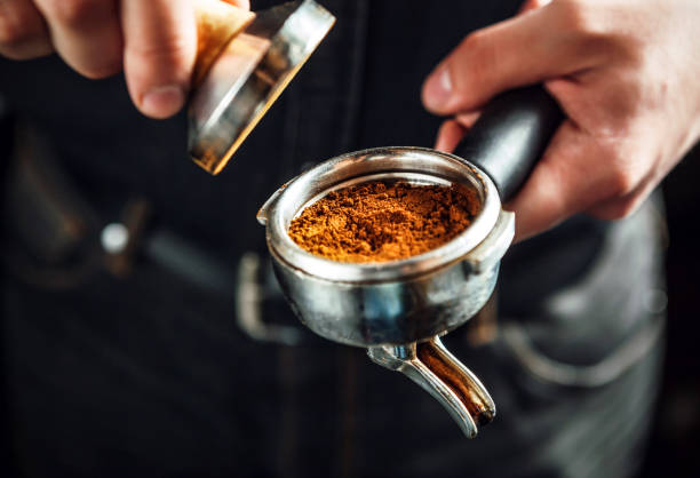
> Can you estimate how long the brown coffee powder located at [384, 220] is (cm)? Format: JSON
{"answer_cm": 5.6}
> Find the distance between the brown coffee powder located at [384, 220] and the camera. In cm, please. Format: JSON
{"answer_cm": 30.1}
